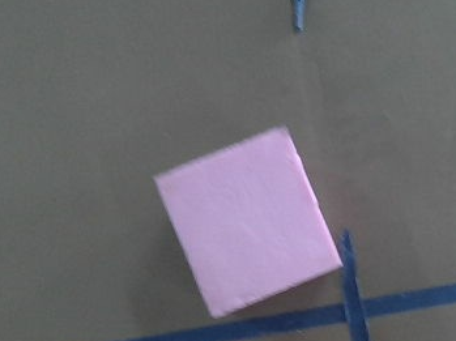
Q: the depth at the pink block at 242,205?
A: About 25.8cm.
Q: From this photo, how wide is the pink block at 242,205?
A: About 6.0cm.
